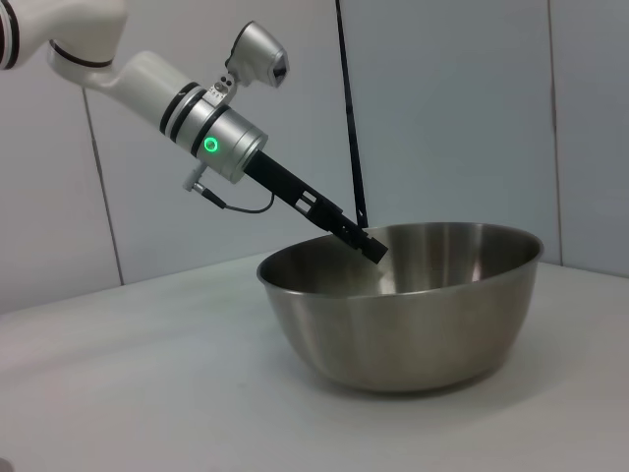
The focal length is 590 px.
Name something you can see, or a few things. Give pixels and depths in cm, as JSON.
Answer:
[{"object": "pale panelled wall", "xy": [442, 109], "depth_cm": 83.7}]

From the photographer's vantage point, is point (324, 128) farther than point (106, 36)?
Yes

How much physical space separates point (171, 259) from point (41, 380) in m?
0.405

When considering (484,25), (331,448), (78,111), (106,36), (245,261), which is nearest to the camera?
(331,448)

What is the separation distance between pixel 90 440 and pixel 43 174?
535 millimetres

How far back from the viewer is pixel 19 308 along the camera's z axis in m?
0.864

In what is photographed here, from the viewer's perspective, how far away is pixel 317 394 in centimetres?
46.5

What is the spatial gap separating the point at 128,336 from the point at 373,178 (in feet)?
1.753

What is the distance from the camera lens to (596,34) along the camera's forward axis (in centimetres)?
59.5

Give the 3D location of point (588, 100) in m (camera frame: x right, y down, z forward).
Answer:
(0.275, -0.141, 0.620)

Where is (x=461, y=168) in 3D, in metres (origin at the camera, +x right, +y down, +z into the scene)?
(0.195, -0.096, 0.829)

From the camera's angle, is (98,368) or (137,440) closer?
(137,440)

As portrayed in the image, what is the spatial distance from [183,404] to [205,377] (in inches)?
2.04

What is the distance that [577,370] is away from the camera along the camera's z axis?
449 mm

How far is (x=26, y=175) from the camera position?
851 mm

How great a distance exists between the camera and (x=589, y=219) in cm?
65.3

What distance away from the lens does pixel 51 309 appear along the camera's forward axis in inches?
33.20

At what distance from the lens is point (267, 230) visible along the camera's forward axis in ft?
3.398
